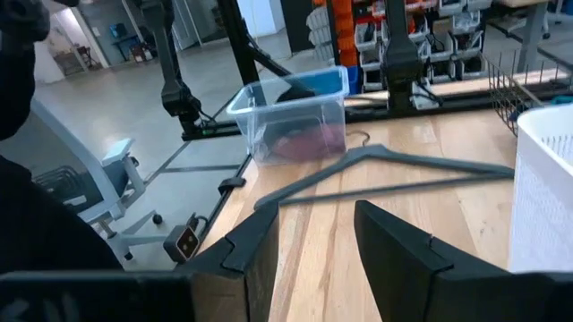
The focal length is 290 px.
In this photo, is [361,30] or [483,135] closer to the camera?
[483,135]

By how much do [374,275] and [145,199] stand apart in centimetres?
293.1

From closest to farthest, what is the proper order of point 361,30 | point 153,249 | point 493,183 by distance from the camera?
point 493,183
point 153,249
point 361,30

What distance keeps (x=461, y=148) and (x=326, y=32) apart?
299.5cm

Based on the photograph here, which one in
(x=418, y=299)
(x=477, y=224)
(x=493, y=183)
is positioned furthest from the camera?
(x=493, y=183)

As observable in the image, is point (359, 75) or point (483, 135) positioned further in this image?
point (359, 75)

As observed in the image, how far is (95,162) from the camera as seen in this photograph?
1393 mm

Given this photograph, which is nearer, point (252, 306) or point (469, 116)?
point (252, 306)

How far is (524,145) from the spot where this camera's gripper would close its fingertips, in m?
0.196

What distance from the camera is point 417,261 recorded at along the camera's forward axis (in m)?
0.061

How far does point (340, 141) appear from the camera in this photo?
24.57 inches

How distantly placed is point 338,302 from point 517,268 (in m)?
0.194

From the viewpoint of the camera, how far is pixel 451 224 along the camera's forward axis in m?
0.420

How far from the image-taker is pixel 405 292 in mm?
67

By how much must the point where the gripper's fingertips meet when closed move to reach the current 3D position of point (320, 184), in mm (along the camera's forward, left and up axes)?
(473, -56, -27)

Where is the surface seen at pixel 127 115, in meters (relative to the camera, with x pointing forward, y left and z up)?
(4.776, 2.660, 0.777)

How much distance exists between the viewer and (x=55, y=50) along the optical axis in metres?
5.560

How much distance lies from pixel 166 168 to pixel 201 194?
88.5 cm

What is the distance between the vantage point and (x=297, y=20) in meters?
4.922

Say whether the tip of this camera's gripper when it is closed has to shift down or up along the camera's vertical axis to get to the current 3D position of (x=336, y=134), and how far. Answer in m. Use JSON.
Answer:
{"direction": "up", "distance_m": 0.077}

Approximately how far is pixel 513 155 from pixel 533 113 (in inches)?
14.19

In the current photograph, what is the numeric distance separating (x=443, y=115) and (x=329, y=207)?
401 millimetres

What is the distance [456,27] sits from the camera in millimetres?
2227

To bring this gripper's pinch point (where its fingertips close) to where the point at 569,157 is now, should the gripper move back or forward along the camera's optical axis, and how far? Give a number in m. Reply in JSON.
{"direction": "forward", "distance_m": 0.129}

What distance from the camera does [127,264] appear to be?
1.953 meters

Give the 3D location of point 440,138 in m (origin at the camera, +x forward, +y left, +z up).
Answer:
(0.616, -0.331, 0.052)

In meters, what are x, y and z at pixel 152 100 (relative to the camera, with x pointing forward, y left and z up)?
(5.106, 2.393, 1.101)
